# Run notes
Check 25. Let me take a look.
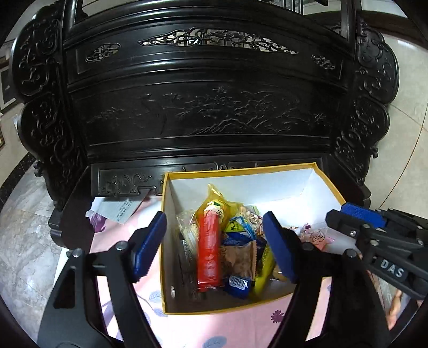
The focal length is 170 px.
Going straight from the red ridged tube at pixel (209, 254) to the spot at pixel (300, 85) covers 35.0 centimetres.
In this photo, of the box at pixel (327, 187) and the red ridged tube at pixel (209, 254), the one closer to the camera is the red ridged tube.
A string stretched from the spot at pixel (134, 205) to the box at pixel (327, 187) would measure 43.8 centimetres.
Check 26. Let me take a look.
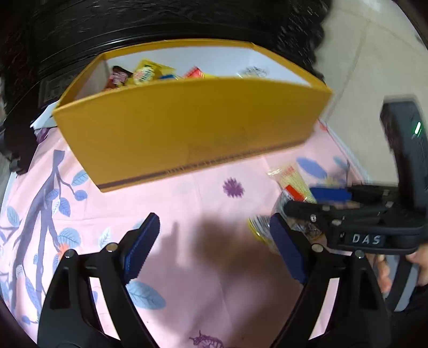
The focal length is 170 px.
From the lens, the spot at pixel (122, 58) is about 21.9 centimetres away.
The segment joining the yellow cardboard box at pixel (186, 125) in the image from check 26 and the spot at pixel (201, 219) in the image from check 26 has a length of 9.5 centimetres.
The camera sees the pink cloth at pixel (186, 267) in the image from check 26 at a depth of 13.4 centimetres.
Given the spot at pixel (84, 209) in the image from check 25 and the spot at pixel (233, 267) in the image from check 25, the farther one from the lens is the spot at pixel (84, 209) in the image from check 25.
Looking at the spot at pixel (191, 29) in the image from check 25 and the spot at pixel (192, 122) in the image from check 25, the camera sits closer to the spot at pixel (191, 29) in the image from check 25.
